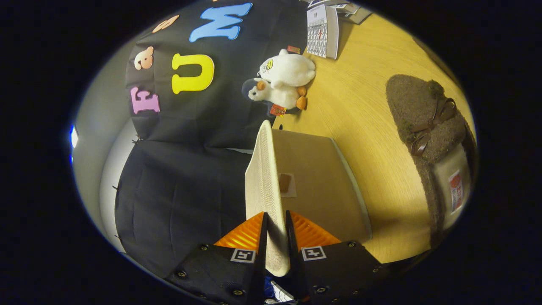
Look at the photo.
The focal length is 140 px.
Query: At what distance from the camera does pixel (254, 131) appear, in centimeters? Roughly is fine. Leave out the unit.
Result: 101
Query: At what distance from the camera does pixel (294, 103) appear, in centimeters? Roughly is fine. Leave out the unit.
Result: 44
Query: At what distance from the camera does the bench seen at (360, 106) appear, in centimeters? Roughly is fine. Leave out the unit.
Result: 23
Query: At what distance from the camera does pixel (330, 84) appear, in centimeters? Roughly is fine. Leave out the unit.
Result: 31
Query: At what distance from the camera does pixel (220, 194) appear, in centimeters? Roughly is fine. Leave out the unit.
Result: 87
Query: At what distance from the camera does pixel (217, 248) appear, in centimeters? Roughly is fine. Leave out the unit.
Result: 7
